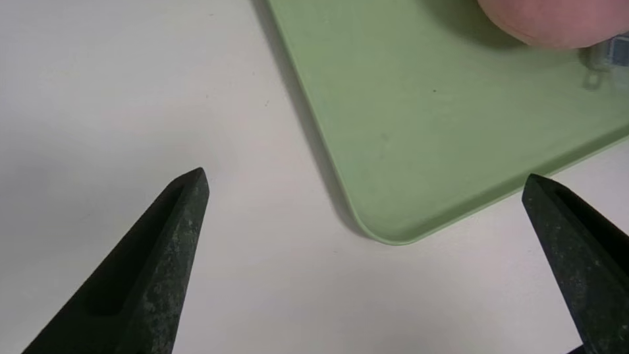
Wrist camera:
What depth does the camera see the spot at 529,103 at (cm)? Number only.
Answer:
30.5
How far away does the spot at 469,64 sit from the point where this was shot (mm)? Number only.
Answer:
297
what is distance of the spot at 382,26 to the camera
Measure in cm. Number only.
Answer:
28.5
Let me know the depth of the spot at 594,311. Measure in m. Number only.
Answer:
0.085
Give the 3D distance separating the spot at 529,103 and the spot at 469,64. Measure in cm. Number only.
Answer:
5.5
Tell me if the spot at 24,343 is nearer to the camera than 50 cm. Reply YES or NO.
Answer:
YES
